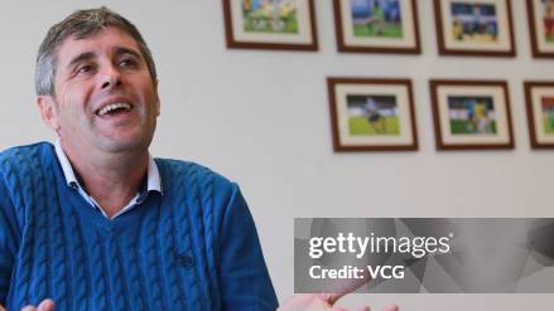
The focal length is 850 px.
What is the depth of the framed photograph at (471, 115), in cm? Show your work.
Endpoints: (432, 116), (511, 116)
Real size ≈ 33.4 cm
Size in pixels = 511 - 432 = 79 px
Distance = focal length * real size / size in pixels = 850 * 33.4 / 79 = 359.4 cm
